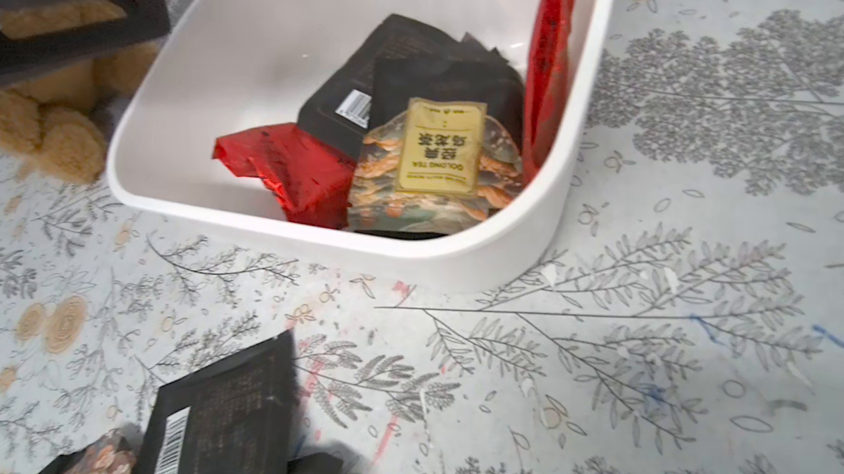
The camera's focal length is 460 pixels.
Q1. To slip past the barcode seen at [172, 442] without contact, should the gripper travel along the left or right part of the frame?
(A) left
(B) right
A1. B

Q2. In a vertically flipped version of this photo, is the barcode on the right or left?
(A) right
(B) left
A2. B

